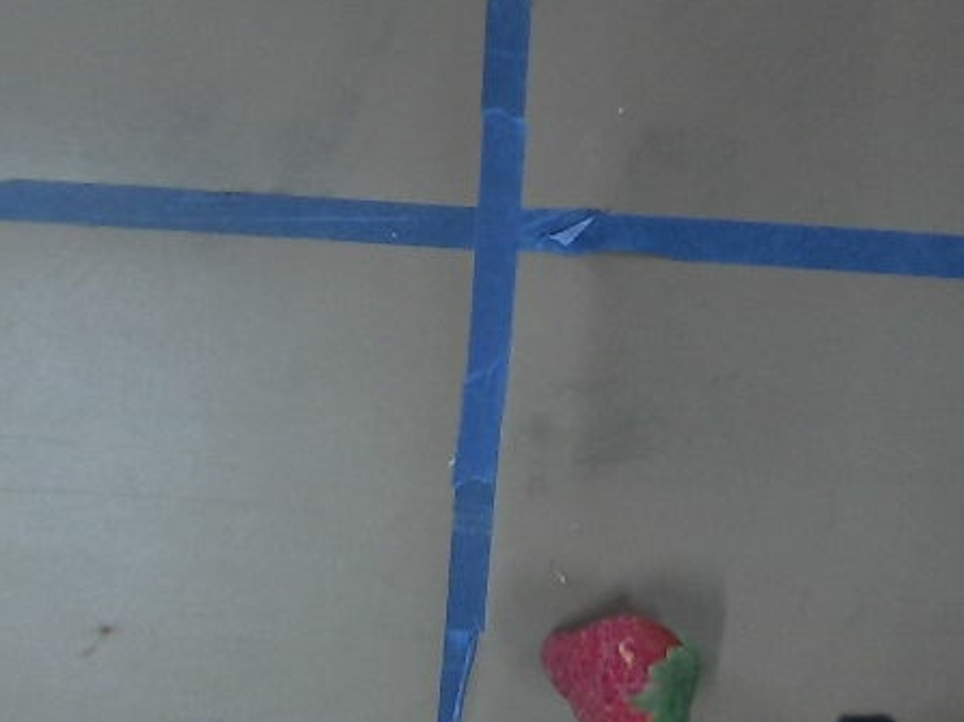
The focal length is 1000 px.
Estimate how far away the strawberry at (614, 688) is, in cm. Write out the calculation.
Physical span ~ 3.0 cm
Opposite edges: (576, 714), (682, 644)
Span in pixels = sqrt((682 - 576)**2 + (714 - 644)**2) = 127 px
Distance from the camera = focal length * physical span / span in pixels = 1000 * 3.0 / 127 = 23.6 cm
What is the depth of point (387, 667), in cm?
25.8
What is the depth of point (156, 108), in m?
0.231
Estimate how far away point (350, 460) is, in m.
0.247
